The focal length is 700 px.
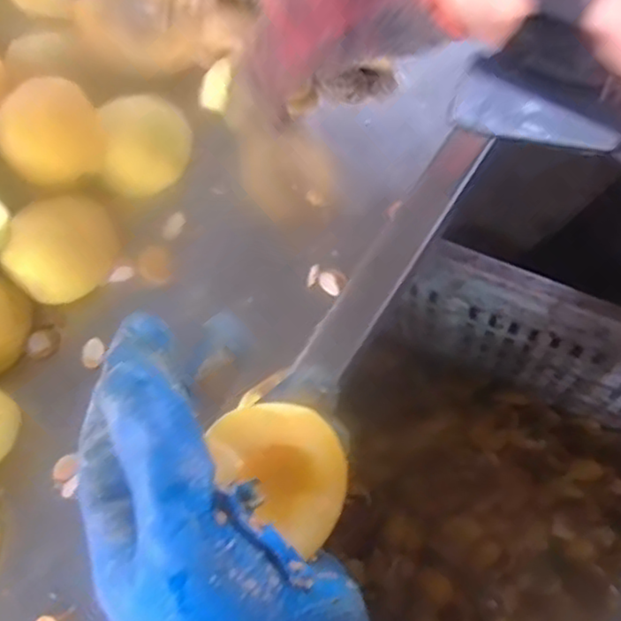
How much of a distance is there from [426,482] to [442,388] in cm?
10.3

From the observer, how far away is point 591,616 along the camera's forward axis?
613mm

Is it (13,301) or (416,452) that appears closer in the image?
(13,301)

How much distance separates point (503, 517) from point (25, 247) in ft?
1.562

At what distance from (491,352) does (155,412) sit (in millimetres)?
451

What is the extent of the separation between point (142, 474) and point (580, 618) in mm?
551

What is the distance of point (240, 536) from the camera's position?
0.702 feet

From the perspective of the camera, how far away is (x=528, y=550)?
0.636 metres

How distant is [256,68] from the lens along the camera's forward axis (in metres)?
0.324

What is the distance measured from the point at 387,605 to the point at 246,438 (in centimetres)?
42.5

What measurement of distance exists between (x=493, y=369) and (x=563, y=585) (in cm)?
21.5

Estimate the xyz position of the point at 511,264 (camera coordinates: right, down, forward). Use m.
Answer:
(0.148, -0.033, 0.494)

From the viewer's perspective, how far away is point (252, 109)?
1.098 ft

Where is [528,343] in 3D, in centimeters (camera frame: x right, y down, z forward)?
(18.2, 2.8, 56.0)

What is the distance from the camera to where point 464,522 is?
0.626 m

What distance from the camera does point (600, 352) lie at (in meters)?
0.520

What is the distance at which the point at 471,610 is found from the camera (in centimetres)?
61.0

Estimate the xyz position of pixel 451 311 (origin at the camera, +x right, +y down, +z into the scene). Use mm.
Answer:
(120, 2, 572)

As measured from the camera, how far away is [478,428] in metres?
0.680
